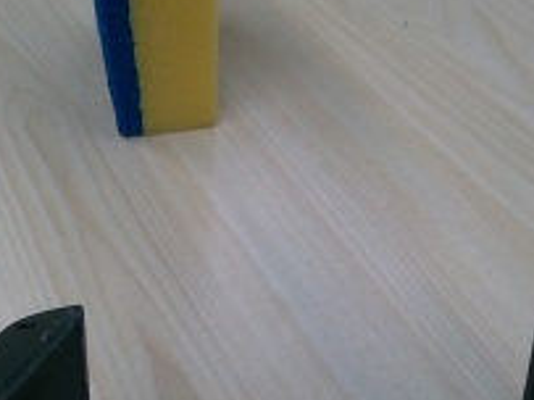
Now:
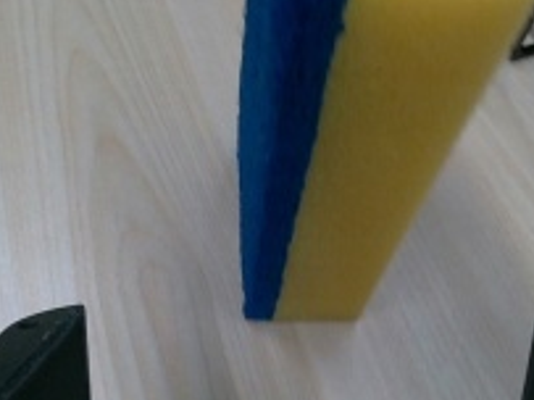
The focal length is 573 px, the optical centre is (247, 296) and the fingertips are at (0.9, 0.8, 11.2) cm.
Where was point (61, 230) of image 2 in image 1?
out of view
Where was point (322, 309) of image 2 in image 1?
[182, 121]
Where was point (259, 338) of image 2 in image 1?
[136, 150]
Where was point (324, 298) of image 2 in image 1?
[182, 112]
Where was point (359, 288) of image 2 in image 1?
[207, 99]
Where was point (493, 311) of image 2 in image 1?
[325, 108]
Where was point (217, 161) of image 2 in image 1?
[81, 37]
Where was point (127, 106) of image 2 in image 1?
out of view
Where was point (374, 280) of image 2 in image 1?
[217, 91]
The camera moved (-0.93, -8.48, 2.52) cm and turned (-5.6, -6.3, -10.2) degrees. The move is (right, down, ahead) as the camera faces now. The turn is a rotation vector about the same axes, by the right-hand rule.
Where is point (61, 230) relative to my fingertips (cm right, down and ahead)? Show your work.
In image 1: out of view, so can't triangulate
Depth by eye ≈ 17.8 cm
Right of the camera = (x - centre x) · depth / focal length = (61 - 247) · 17.8 / 573 = -5.8 cm
Down from the camera = (y - centre y) · depth / focal length = (230 - 296) · 17.8 / 573 = -2.1 cm
Offset = (right, down, depth) - fingertips = (-5.8, -2.1, 17.8) - (0.9, 0.8, 11.2) = (-6.7, -2.9, 6.6) cm
Between the fingers? no
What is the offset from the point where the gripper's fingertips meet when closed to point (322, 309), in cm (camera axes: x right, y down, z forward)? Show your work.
In image 1: (182, 121)
Lens distortion: small
Corrected for the turn = (182, 121) rotated by (5.6, 6.3, 10.2) degrees = (282, 55)
Disparity in y = 55 - 309 = -254 px
Pixels from centre = 55 - 296 = -241 px
Depth = (focal length · move down - pixels from centre · move ahead) / disparity = (573 · (-8.48) - (-241) · 2.52) / (-254) = (-4859.04 - (-607.32)) / (-254) = -4251.72 / (-254) = 16.7 cm
Right of the camera = (x - centre x) · depth / focal length = (322 - 247) · 16.7 / 573 = 2.2 cm
Down from the camera = (y - centre y) · depth / focal length = (309 - 296) · 16.7 / 573 = 0.4 cm
Offset = (right, down, depth) - fingertips = (2.2, 0.4, 16.7) - (0.9, 0.8, 11.2) = (1.3, -0.4, 5.5) cm
Between the fingers? no
